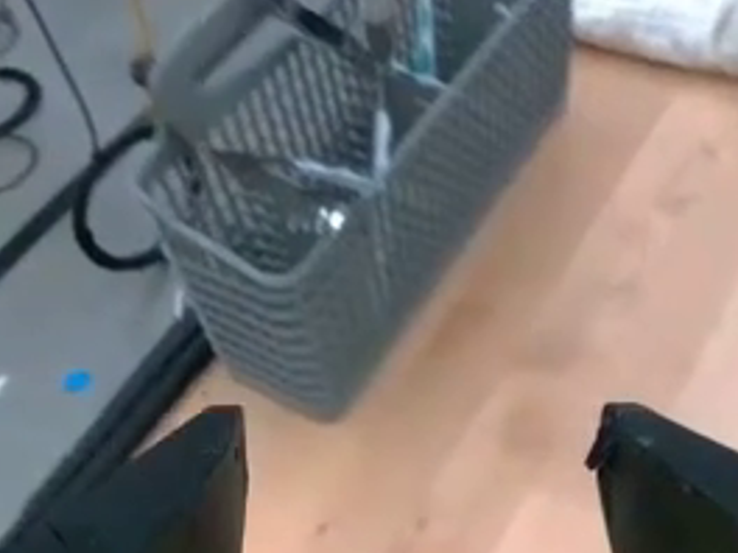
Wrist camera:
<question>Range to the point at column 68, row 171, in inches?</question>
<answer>Around 78.0 inches.</answer>
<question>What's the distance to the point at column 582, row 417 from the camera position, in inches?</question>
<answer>Depth: 19.4 inches.</answer>
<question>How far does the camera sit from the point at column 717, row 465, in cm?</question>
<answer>Somewhere near 8.9 centimeters.</answer>
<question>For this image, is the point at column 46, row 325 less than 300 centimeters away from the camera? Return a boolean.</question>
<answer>true</answer>
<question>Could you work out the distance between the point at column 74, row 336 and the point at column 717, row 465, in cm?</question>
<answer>Just about 170.0 centimeters.</answer>
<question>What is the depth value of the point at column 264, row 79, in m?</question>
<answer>It's 0.481 meters away.</answer>
